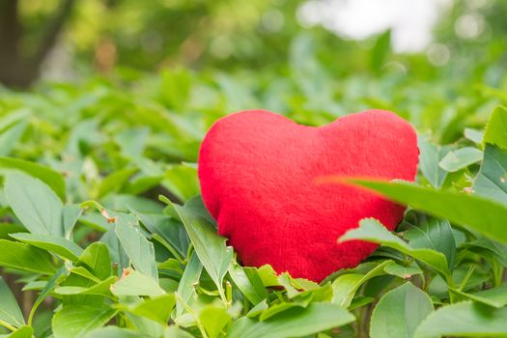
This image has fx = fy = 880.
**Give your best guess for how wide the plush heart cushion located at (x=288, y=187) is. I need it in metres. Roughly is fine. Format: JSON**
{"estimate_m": 0.11}

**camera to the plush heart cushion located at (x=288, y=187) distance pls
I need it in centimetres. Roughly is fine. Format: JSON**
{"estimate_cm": 43}

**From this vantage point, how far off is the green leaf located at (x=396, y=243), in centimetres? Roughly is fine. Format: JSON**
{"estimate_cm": 38}

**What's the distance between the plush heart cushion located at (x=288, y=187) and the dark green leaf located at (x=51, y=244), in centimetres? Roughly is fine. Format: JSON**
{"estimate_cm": 12}

